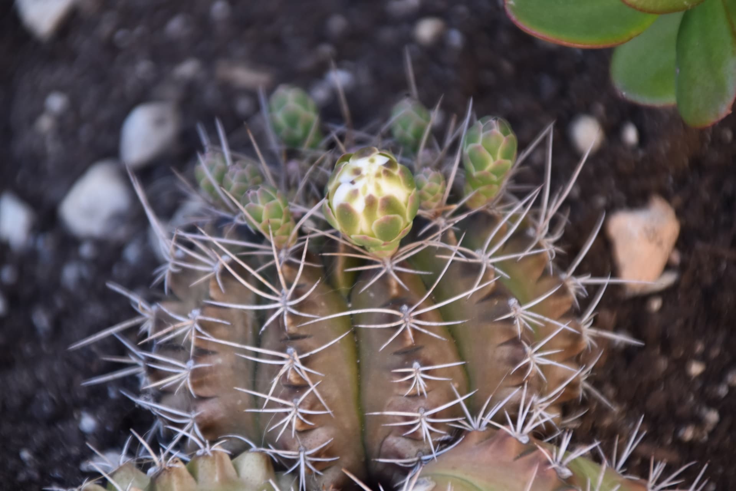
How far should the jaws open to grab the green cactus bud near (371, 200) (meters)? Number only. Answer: 0.015
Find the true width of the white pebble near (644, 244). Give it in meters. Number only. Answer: 0.013
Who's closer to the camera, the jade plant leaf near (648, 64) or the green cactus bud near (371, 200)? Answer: green cactus bud
